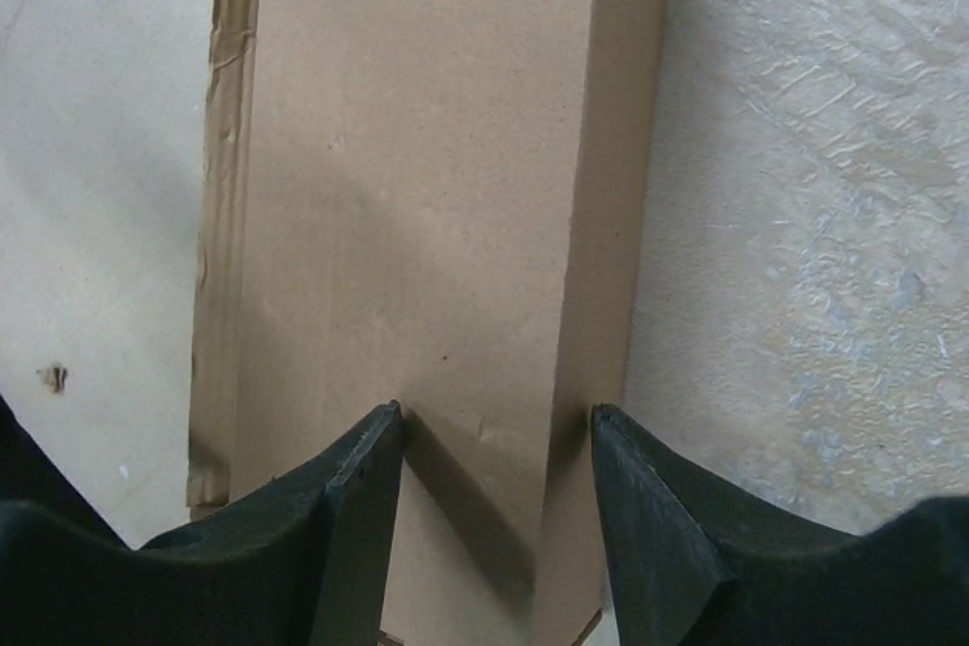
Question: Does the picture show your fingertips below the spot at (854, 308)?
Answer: yes

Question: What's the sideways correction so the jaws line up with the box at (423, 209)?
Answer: left 1.6 cm

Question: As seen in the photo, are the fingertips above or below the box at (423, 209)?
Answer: below

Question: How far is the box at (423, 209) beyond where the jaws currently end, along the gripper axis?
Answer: 2.8 cm

